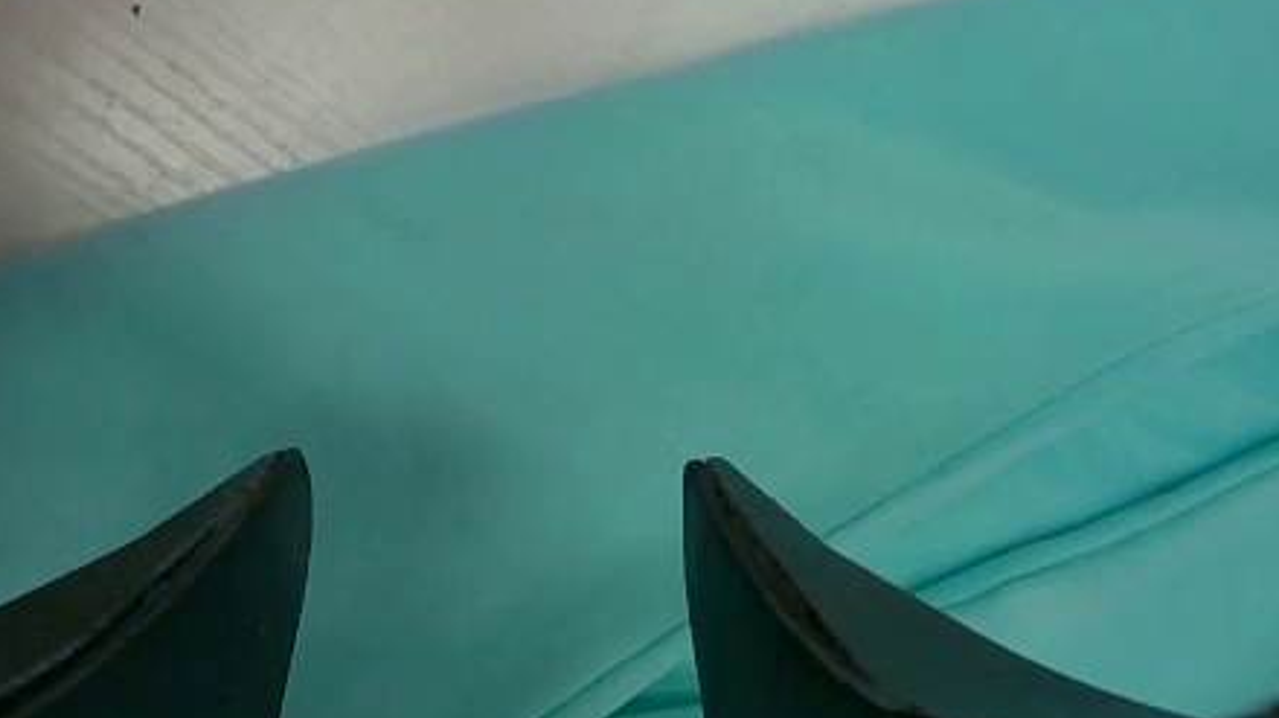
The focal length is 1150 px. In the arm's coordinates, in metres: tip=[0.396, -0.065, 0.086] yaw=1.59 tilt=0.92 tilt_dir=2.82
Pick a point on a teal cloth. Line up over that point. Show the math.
Teal cloth: pixel (1062, 283)
Spot straight below the gripper: (367, 425)
Gap right in the image ≈ 0.172 m
Gap up in the image ≈ 0.029 m
Image right, in the arm's axes = (cos(yaw), sin(yaw)) = (cos(1.59), sin(1.59)) = (-0.019, 1.000)
Image up, in the arm's axes = (-sin(yaw), cos(yaw)) = (-1.000, -0.019)
Move = gap right * image right + gap up * image up = 0.172 * (-0.019, 1.000) + 0.029 * (-1.000, -0.019) = (-0.032, 0.171) m
Target = tip + move = (0.396, -0.065) + (-0.032, 0.171) = (0.364, 0.106) m
Distance to move = sqrt((-0.032)^2 + 0.171^2) = 0.174 m
Already lined up (within 0.02 m)? 0.174 >= 0.02, so no
